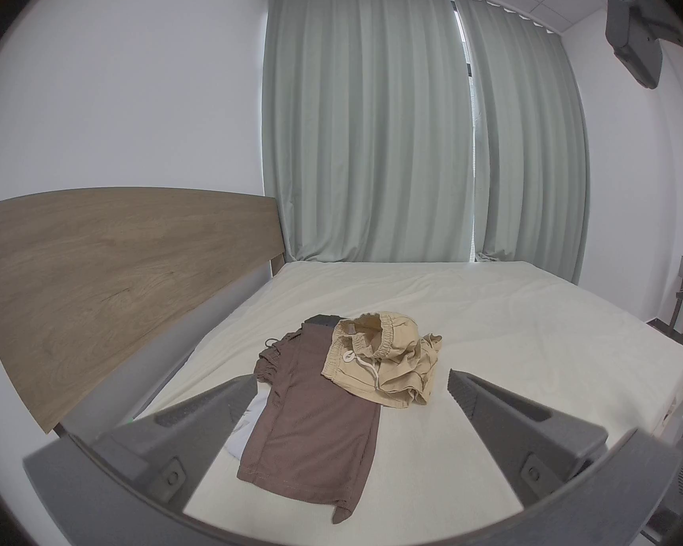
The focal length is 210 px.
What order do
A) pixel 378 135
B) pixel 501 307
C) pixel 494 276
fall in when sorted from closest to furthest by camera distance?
pixel 501 307, pixel 494 276, pixel 378 135

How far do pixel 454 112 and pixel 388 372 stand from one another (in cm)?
169.8

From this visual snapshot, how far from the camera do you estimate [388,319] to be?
0.452 metres

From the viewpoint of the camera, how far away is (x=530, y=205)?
1.247 meters

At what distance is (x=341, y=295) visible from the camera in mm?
909

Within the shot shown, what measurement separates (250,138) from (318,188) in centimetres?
56.2

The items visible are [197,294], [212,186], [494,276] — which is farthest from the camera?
[494,276]

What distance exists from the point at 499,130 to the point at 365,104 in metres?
0.996

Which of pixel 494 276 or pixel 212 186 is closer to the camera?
pixel 212 186

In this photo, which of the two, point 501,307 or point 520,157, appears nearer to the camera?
point 501,307

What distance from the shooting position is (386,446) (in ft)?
0.933

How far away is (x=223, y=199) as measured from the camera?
2.545 ft

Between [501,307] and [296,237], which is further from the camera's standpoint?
[296,237]

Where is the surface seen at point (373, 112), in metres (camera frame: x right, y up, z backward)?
(0.207, 1.096, -1.171)

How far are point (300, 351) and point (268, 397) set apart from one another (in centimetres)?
14.8

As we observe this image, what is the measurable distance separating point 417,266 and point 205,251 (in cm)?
121.7

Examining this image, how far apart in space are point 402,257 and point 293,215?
85.0cm

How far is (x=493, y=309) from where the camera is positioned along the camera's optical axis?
0.693m

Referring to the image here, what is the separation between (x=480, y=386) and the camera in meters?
0.068

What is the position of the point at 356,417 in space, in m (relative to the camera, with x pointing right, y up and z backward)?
(0.026, -0.267, -0.330)

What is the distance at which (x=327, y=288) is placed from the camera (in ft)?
3.231

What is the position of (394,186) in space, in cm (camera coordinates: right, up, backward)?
(36.0, 59.7, -131.9)

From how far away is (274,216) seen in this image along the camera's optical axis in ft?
4.347
